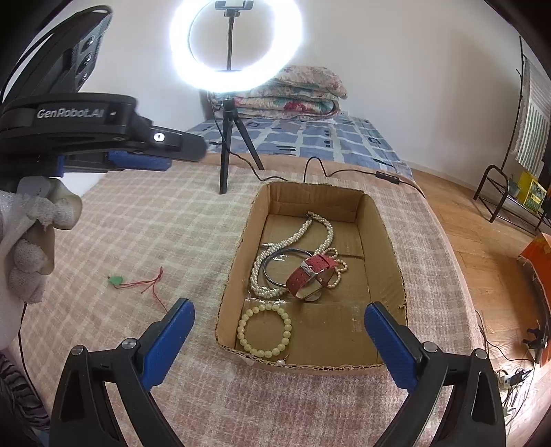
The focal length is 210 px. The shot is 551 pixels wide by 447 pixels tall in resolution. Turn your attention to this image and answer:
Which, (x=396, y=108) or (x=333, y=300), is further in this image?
(x=396, y=108)

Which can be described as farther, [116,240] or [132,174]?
[132,174]

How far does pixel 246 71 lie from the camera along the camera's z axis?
0.972ft

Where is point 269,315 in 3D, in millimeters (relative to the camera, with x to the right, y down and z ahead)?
(-9, 85, 228)

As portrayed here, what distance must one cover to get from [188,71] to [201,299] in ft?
1.420

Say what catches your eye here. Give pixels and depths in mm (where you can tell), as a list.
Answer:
- tripod (227, 138): 399 mm
- red-strap watch (310, 275): 210 mm
- cream bead bracelet (265, 330)
- open cardboard box (387, 241): 240 mm
- green pendant (138, 282): 256 mm
- dark metal bangle (272, 261)

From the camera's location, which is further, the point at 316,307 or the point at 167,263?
the point at 167,263

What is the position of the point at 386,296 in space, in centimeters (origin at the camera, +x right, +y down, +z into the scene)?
(12.5, 6.5, 21.4)

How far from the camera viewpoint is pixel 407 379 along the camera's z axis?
5.6 cm

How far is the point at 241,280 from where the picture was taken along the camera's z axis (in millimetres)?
230

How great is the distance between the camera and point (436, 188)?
124.0 cm

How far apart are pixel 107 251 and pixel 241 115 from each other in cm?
104.0

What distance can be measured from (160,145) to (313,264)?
17.5 centimetres

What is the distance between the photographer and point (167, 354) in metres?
0.072

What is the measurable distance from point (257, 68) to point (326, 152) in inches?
16.74

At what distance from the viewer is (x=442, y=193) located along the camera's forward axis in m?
1.203

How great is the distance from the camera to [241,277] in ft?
0.755

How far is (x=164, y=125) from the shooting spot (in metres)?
0.769
